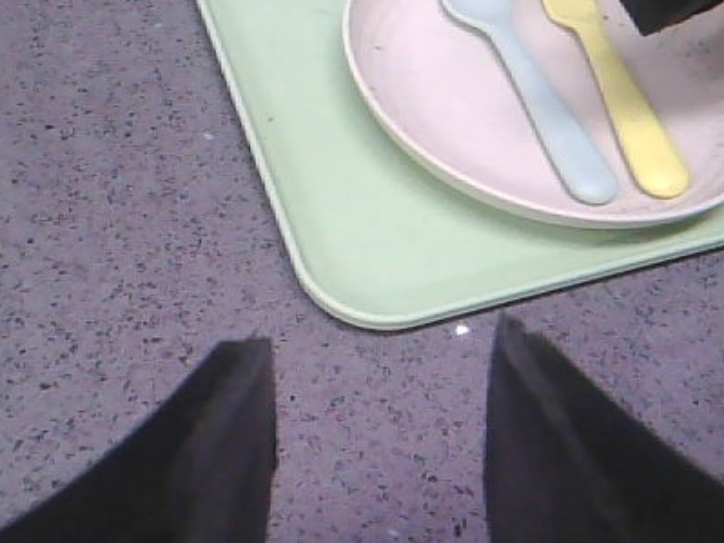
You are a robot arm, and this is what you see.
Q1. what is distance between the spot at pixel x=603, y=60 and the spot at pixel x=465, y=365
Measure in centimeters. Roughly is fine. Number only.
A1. 17

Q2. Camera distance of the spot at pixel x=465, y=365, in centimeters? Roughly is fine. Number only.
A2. 32

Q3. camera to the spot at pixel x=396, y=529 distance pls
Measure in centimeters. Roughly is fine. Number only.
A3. 29

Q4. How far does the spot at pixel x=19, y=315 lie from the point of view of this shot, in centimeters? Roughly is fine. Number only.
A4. 32

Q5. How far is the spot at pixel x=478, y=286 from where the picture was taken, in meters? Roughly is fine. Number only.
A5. 0.34

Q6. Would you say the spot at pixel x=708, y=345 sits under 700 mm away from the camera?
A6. yes

